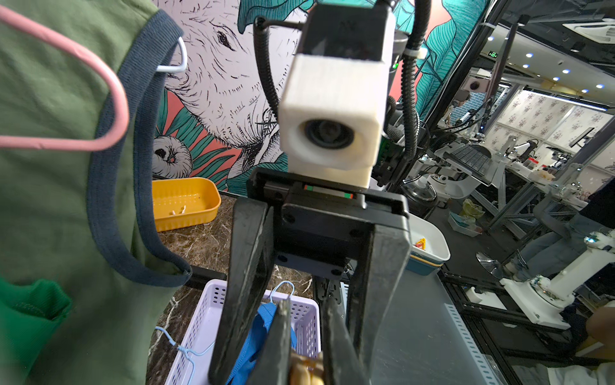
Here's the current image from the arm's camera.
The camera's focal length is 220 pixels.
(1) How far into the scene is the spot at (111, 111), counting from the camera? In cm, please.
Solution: 14.7 centimetres
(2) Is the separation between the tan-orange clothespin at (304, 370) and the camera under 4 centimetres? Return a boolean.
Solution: False
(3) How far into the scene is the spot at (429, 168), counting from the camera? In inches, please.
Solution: 32.9 inches
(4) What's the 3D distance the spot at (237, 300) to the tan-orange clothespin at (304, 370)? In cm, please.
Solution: 6.1 centimetres
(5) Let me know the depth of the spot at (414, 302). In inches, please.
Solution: 27.3 inches
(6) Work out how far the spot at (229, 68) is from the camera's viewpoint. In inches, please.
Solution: 26.6 inches
